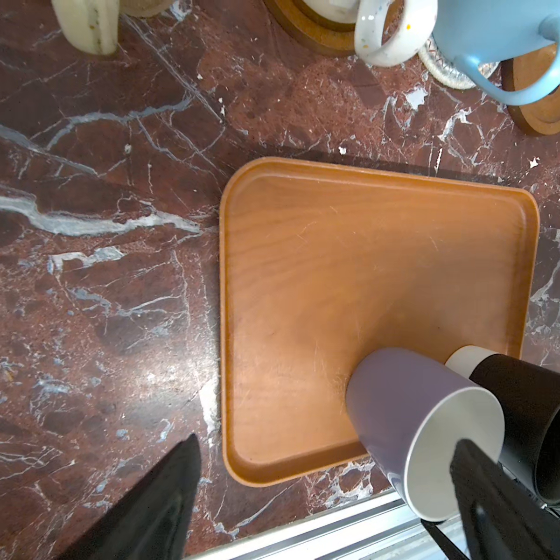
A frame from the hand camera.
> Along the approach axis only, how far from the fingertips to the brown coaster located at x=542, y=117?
Approximately 27.2 centimetres.
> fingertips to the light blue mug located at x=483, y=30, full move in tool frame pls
Go 10.7 centimetres right, 13.2 centimetres up and 19.0 centimetres forward.
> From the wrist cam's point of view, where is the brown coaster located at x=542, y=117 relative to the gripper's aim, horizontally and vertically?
About 21.4 centimetres right and 8.2 centimetres up.
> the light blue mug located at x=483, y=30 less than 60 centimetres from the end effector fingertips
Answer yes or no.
yes
